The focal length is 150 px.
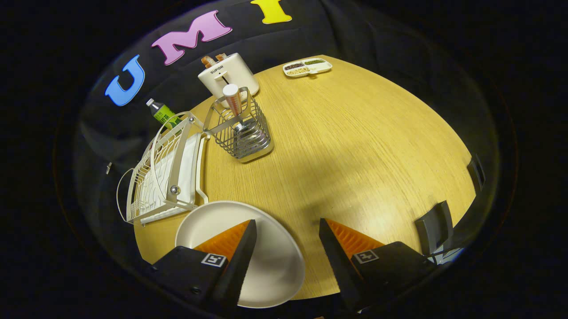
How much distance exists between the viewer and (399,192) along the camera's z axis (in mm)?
134

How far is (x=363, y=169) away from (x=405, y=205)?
78mm

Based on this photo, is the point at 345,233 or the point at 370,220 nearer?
the point at 345,233

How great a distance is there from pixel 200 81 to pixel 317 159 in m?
0.686

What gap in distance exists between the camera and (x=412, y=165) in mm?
142

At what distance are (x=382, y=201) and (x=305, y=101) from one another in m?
0.252

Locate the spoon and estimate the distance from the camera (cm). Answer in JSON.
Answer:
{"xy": [235, 106], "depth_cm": 13.1}

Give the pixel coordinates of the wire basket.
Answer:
(242, 132)

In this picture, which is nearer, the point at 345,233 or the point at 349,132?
the point at 345,233

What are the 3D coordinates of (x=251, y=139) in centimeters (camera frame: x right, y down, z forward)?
(-5.1, -4.2, 19.8)

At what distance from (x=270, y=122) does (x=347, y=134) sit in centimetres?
14.9

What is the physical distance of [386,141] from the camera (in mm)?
173

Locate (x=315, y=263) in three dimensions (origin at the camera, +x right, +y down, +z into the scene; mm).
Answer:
(32, 130, 127)

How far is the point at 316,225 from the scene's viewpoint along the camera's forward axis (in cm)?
15.2

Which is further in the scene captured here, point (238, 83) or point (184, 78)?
point (184, 78)

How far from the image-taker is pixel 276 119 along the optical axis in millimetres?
267

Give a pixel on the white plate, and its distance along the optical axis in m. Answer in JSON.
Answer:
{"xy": [266, 261], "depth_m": 0.139}

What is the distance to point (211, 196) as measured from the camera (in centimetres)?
22.4

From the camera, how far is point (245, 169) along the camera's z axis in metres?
0.229

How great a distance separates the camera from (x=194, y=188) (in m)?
0.220

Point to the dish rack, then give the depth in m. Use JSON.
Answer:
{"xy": [164, 177], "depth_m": 0.306}
